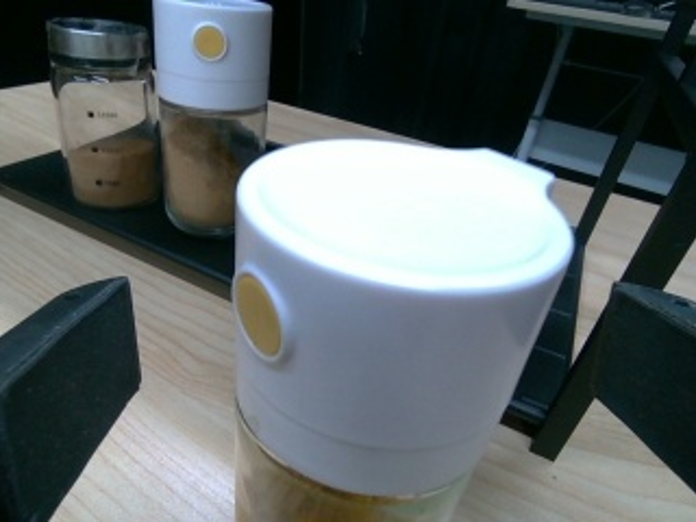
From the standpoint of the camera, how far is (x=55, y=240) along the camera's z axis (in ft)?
0.860

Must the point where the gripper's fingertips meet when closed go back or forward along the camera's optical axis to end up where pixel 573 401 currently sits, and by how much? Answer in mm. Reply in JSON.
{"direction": "forward", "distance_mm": 57}

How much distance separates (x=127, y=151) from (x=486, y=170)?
232mm

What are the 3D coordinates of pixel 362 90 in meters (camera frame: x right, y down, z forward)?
(0.055, -0.697, 1.938)

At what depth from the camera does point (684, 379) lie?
7.2 centimetres

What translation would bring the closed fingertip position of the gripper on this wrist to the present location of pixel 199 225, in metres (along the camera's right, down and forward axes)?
(-0.084, -0.026, 0.143)

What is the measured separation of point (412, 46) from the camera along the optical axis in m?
2.168

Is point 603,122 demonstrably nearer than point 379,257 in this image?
No

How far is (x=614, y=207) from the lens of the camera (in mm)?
417

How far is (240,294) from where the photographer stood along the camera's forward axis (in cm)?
7.5

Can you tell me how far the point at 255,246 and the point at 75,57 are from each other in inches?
9.16

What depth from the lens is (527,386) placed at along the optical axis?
0.656 feet

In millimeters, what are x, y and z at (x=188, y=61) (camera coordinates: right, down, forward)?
(-72, -90, 209)

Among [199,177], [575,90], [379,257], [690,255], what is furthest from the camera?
[575,90]

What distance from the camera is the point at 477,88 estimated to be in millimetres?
2100

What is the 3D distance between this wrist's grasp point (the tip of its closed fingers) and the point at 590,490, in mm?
134

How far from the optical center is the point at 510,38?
198.6 cm

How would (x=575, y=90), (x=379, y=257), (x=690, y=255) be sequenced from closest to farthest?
1. (x=379, y=257)
2. (x=690, y=255)
3. (x=575, y=90)

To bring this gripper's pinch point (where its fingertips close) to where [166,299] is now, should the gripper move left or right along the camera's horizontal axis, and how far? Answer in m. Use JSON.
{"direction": "left", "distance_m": 0.094}

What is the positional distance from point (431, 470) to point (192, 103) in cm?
19.9

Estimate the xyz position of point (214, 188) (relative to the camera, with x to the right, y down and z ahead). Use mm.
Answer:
(-70, -38, 243)

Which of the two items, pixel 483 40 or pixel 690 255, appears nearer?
pixel 690 255

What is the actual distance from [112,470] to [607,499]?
176 millimetres

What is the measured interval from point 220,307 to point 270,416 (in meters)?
0.161

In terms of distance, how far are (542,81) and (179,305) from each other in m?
2.091

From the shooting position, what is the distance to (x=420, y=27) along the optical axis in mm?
2122

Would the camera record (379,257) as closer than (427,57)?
Yes
